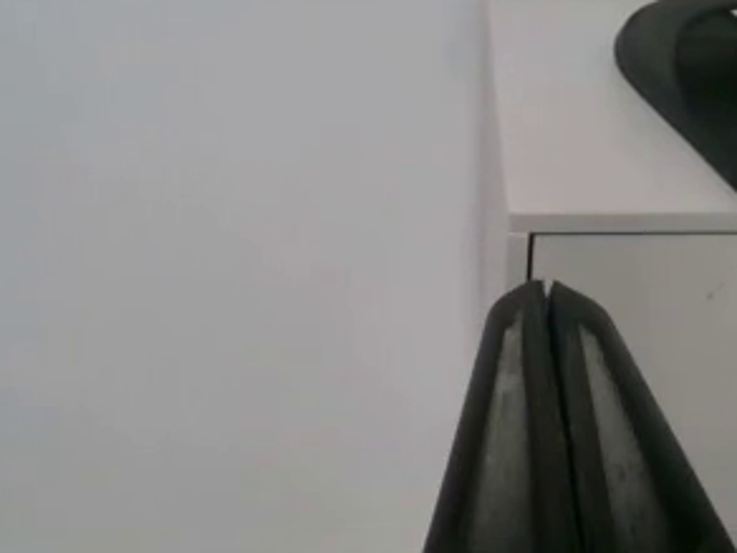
- Work out which of the spot at (x=723, y=473) and the spot at (x=687, y=273) is closer to the camera. Format: JSON
- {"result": "spot at (x=687, y=273)"}
- Has the spot at (x=430, y=271) got more than 100 cm of space between it and the camera? Format: JSON
- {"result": false}
- What is the true 3D distance from the spot at (x=702, y=238) to the spot at (x=354, y=46)? Use centimetres. Format: JSON
- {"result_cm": 34.6}
- Of the spot at (x=172, y=344) and the spot at (x=702, y=238), which sits deeper in the scene? Format: JSON
- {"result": "spot at (x=172, y=344)"}
- I'd like the distance from the camera to the spot at (x=8, y=104). Use centimetres. Format: JSON
- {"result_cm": 66.4}
- i need the depth for the spot at (x=354, y=46)
Use centimetres. Format: JSON
- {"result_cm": 62.1}
- Could you work out the distance between the spot at (x=723, y=473) and the spot at (x=8, y=104)? Use centimetres. Format: JSON
- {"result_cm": 56.6}
